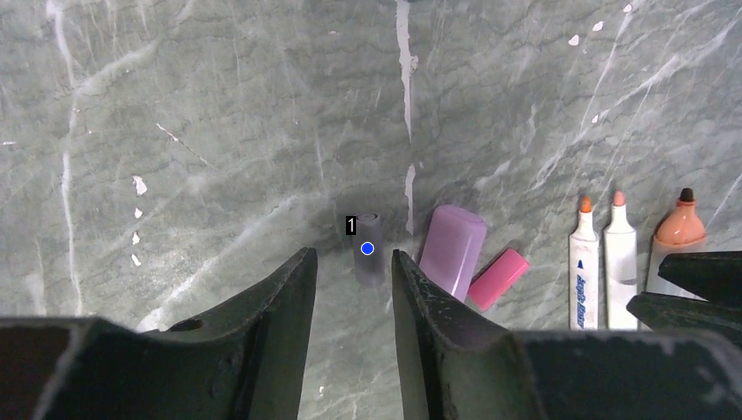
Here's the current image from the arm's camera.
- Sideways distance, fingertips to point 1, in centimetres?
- 0.5 cm right
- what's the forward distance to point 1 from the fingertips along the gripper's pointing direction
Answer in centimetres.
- approx. 0.7 cm
